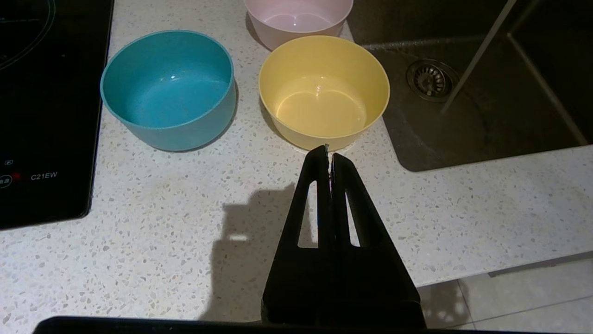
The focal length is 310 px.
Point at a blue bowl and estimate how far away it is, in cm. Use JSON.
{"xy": [169, 88], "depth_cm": 32.7}
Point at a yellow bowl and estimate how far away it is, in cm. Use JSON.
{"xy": [324, 90], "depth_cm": 33.8}
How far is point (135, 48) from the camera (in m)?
0.293
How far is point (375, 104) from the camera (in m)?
0.302
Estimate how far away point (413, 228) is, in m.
0.282
